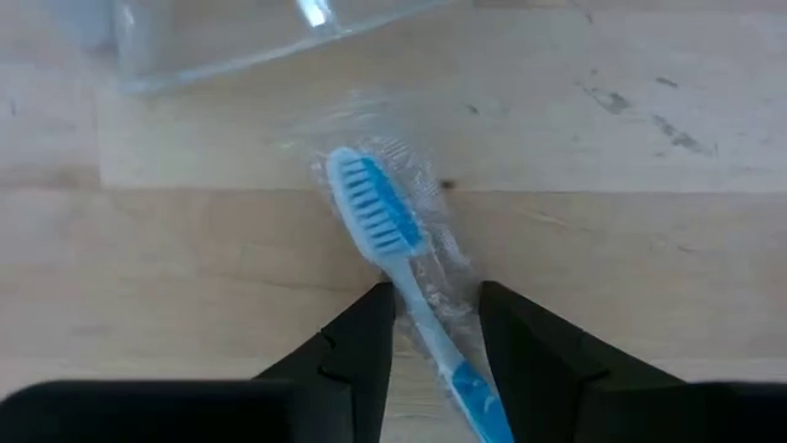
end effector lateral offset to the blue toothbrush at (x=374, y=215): Left 1.5 cm.
